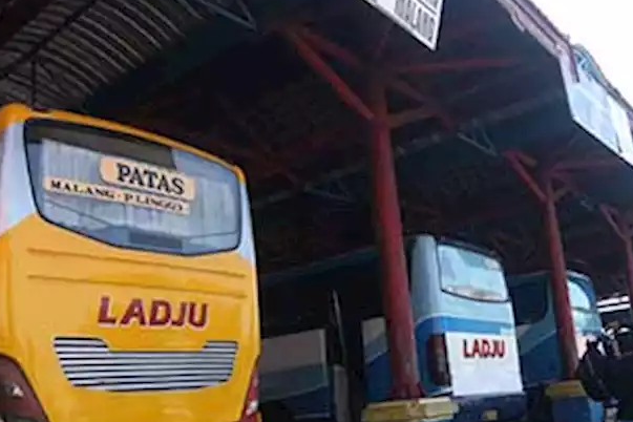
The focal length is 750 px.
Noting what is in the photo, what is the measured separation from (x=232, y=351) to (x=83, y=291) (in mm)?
1339

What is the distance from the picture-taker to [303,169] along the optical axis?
488 inches

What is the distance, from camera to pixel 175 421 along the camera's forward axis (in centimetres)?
499

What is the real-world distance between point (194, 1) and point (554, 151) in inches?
310

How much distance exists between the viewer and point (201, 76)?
9385 millimetres

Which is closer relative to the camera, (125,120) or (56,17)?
(56,17)

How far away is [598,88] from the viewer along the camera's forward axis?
31.7 ft

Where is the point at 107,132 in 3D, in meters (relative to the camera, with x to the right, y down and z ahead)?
(-1.47, -0.54, 5.34)

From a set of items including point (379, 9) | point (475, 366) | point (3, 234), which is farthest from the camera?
point (475, 366)

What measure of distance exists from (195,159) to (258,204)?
7.88 metres

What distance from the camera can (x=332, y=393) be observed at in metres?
9.92

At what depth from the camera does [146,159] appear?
18.0 feet

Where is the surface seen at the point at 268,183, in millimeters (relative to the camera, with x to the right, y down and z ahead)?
(-815, -456, 12767)

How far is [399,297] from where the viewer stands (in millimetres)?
8447

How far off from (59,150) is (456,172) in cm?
995

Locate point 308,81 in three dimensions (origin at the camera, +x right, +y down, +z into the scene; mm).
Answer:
(-109, -1660, 9850)

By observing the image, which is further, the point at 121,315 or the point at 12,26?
the point at 12,26

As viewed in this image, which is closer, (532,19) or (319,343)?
(532,19)

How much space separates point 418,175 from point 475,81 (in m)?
3.13

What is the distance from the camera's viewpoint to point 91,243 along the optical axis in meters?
4.88

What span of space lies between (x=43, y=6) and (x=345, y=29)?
3433 millimetres

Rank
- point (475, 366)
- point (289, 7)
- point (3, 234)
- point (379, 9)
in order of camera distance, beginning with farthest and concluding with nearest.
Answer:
point (475, 366) > point (289, 7) > point (379, 9) > point (3, 234)

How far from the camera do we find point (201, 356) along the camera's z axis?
5.32 meters
